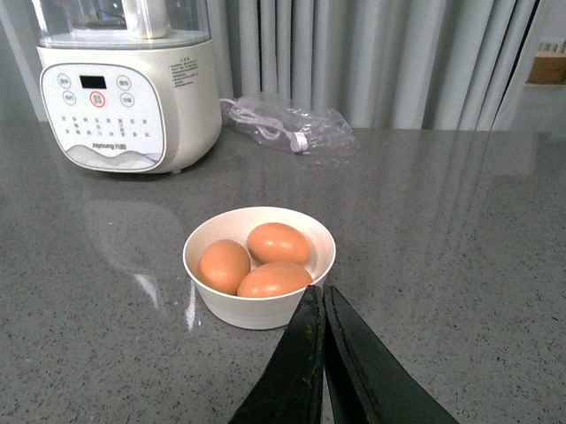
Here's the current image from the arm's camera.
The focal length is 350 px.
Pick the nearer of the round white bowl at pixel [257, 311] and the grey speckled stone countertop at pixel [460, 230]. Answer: The closer one is the round white bowl.
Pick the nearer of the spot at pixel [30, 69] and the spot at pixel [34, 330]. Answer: The closer one is the spot at pixel [34, 330].
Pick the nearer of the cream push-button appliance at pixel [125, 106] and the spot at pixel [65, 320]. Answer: The closer one is the spot at pixel [65, 320].
